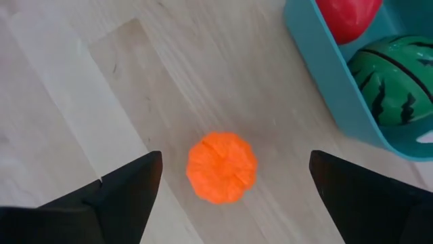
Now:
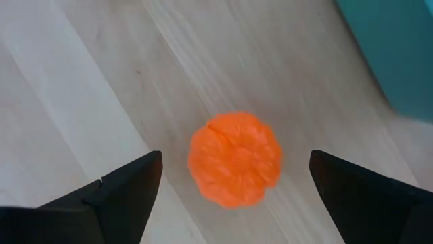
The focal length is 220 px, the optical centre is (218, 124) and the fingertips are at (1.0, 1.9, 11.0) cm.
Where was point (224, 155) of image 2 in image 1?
[214, 165]
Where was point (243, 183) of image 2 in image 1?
[228, 186]
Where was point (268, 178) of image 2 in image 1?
[247, 183]
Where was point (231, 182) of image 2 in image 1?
[218, 185]
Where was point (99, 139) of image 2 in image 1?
[111, 149]
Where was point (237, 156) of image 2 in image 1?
[224, 165]
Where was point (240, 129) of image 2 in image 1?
[226, 145]
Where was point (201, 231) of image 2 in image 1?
[194, 225]
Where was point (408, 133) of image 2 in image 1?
[355, 149]
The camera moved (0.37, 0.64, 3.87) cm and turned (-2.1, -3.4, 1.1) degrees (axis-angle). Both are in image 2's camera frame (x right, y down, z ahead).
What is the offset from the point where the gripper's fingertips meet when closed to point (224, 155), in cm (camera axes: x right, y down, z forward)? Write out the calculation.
Match in image 1: (214, 165)
Lens distortion: small
Corrected for the turn = (214, 165) rotated by (2.1, 3.4, -1.1) degrees = (228, 157)
Parallax in x = 228 - 224 = 4 px, too small to triangulate
Depth by eye ≈ 10.8 cm
Right of the camera = (x - centre x) × depth / focal length = (224 - 218) × 10.8 / 220 = 0.3 cm
Down from the camera = (y - centre y) × depth / focal length = (155 - 124) × 10.8 / 220 = 1.5 cm
From the fingertips = (right, down, depth) - fingertips = (0.3, 1.5, 10.8) - (1.0, 1.9, 11.0) = (-0.7, -0.4, -0.2) cm
Between the fingers? yes
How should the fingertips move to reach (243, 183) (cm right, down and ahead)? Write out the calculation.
Match in image 1: (228, 186)
Lens distortion: small
Corrected for the turn = (228, 186) rotated by (2.1, 3.4, -1.1) degrees = (242, 177)
Parallax in y = 177 - 183 = -6 px, too small to triangulate
Depth by eye ≈ 11.0 cm
Right of the camera = (x - centre x) × depth / focal length = (243 - 218) × 11.0 / 220 = 1.2 cm
Down from the camera = (y - centre y) × depth / focal length = (183 - 124) × 11.0 / 220 = 3.0 cm
From the fingertips = (right, down, depth) - fingertips = (1.2, 3.0, 11.0) - (1.0, 1.9, 11.0) = (0.2, 1.1, 0.0) cm
Between the fingers? maybe
